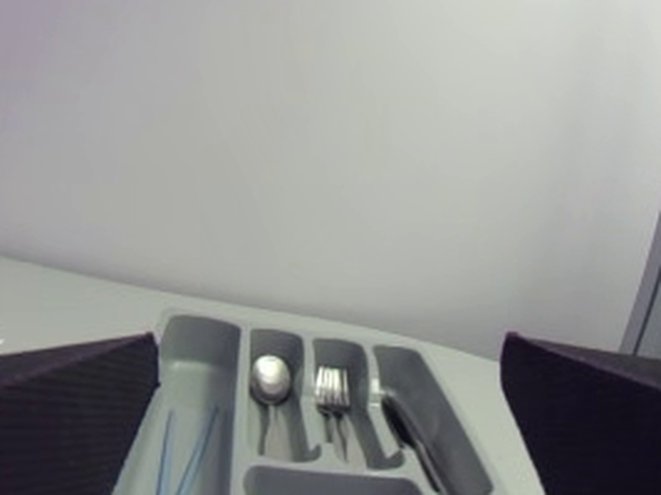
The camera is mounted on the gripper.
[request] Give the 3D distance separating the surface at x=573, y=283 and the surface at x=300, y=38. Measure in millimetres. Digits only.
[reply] 595
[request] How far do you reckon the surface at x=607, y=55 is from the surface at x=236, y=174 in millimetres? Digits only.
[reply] 625
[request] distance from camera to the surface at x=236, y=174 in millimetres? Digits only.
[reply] 782
